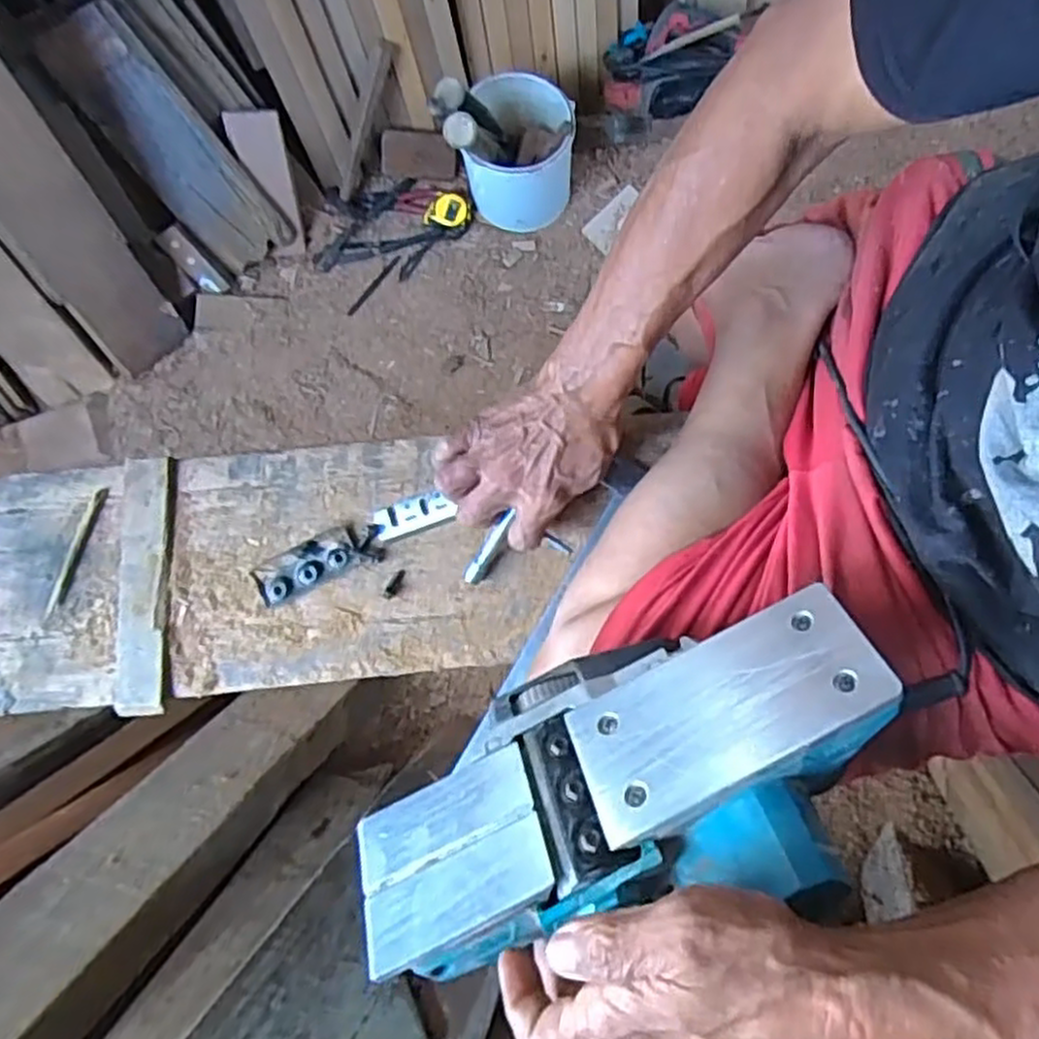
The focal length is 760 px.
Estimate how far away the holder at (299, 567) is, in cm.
60.9
